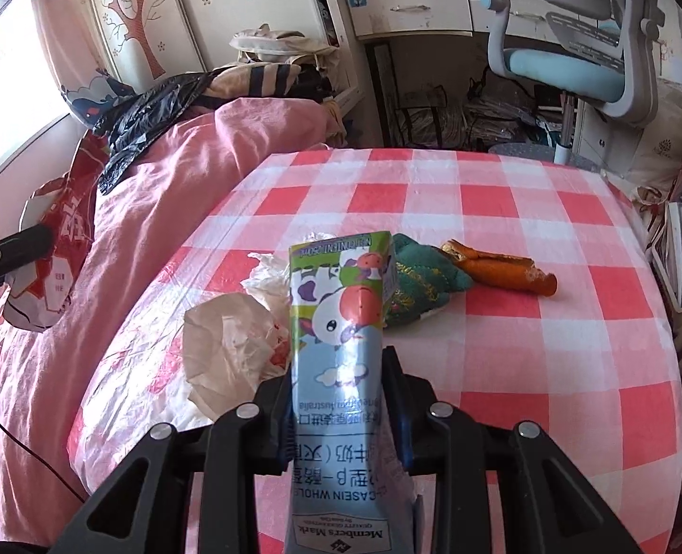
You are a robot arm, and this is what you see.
Operator: Tell me whether pixel column 436, row 419 is closer to the camera than pixel column 495, row 367.
Robot: yes
Operator: Tell me whether pixel column 533, row 88 is closer to the camera than pixel column 252, row 174.
Robot: no
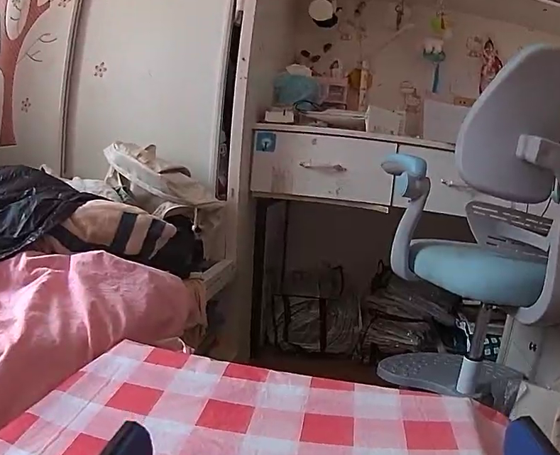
Operator: Tell me whether pixel column 313, row 360 is closer to the camera than pixel column 71, row 402.
Robot: no
Operator: Tell me whether pixel column 375, row 190 is closer to the camera than pixel column 325, row 324.
Robot: yes
